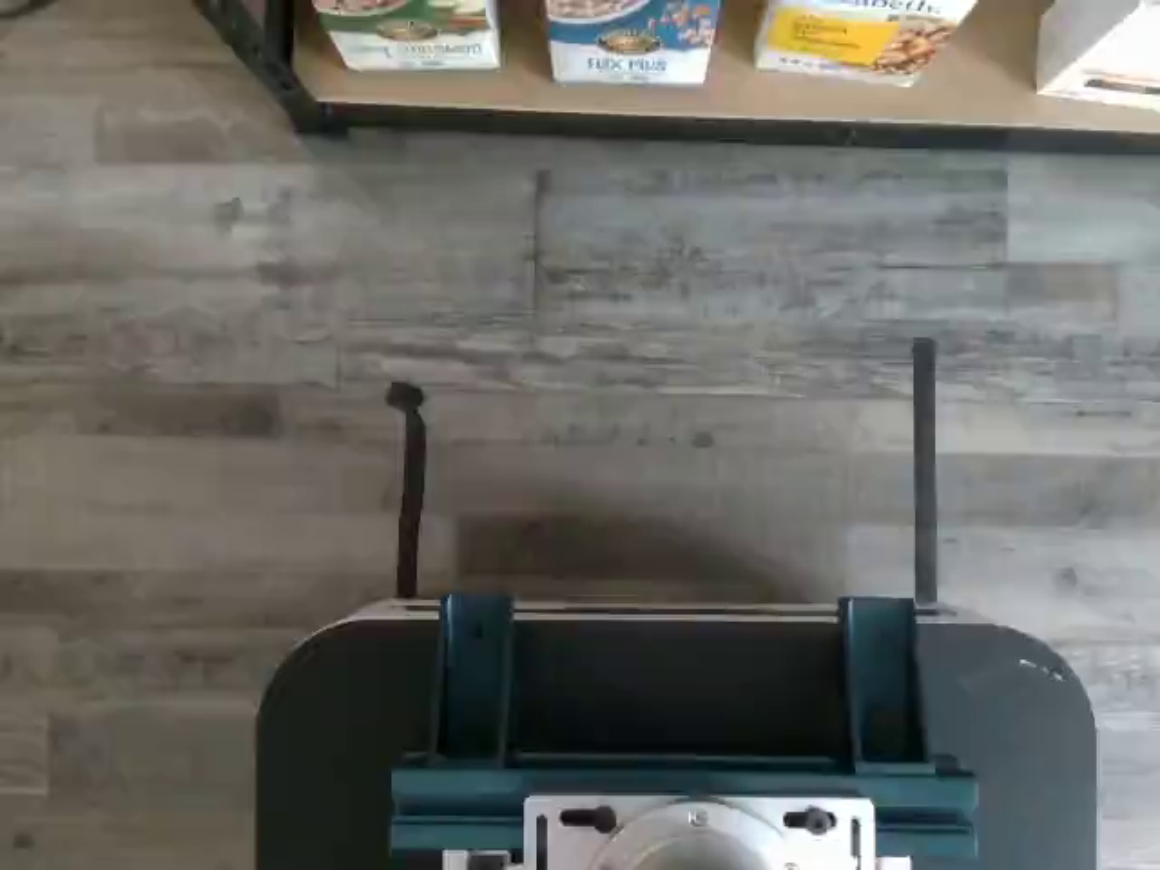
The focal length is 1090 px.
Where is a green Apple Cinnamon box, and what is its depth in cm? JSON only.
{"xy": [381, 35], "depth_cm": 84.1}
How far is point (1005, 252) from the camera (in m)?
0.98
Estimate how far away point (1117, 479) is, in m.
0.98
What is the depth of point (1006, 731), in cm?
66.7
